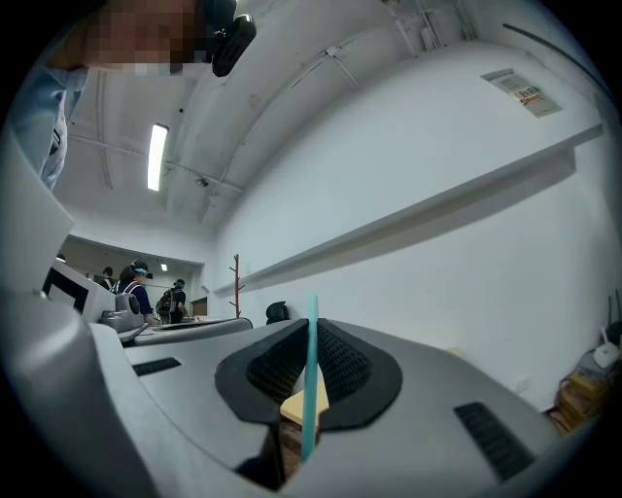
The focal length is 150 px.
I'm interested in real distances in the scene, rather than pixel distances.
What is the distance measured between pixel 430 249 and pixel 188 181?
3.68 meters

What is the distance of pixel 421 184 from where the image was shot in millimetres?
613

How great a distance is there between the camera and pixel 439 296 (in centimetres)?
58.8

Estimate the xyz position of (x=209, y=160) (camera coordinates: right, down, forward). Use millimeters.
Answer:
(-1727, -1453, 1958)

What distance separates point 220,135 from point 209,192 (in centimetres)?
122.6

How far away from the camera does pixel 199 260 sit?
290.1 cm

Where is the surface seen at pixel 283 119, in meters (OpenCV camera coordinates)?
(-0.360, -1.595, 1.465)

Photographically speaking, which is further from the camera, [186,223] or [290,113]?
[186,223]

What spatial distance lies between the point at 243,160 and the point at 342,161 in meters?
1.70

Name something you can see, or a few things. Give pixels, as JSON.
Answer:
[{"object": "teal straw", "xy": [309, 374]}]

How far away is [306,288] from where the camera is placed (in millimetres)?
1200

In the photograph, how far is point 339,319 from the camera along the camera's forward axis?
94.2 cm

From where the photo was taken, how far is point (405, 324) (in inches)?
26.35

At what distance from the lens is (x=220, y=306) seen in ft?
8.84

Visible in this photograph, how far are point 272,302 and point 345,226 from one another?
113.2cm

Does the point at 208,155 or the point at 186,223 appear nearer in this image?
the point at 208,155

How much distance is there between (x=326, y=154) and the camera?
1148mm

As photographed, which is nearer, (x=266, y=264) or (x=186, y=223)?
(x=266, y=264)
